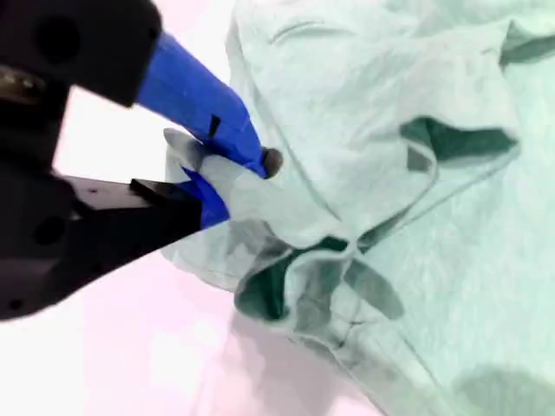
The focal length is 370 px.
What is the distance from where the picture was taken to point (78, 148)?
0.22 m

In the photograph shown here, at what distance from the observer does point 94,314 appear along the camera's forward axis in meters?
0.20

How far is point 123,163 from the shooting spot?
0.19 metres

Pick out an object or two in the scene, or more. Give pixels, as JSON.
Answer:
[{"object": "cloth", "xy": [261, 204]}]

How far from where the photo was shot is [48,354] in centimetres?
22.1

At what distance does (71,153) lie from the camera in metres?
0.23

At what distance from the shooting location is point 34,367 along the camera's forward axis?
0.756ft
